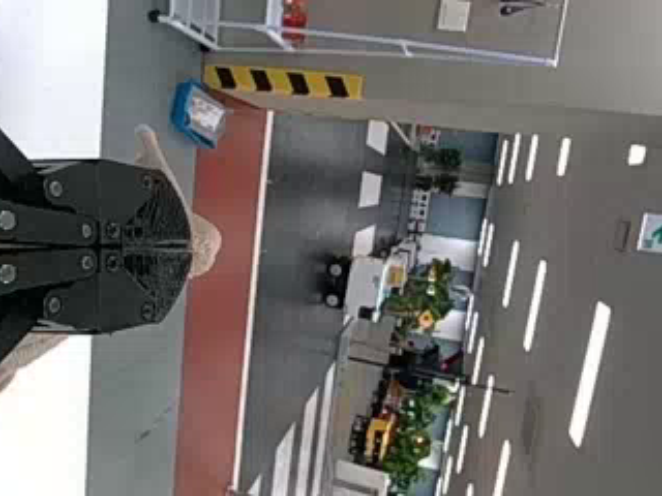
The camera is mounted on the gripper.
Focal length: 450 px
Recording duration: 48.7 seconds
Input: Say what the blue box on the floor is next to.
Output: The blue box is next to a yellow-and-black striped strip at the base of the wall.
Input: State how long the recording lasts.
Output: The recording lasts 48.7 seconds.
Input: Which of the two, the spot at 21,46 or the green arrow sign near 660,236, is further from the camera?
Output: green arrow sign near 660,236
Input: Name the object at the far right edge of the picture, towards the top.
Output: A green and white sign
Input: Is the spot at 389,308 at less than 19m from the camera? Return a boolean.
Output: True
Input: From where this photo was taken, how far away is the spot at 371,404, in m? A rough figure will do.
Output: 11.8
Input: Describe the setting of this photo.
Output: It is a large indoor space with painted floor lanes, plants and rows of ceiling lights.
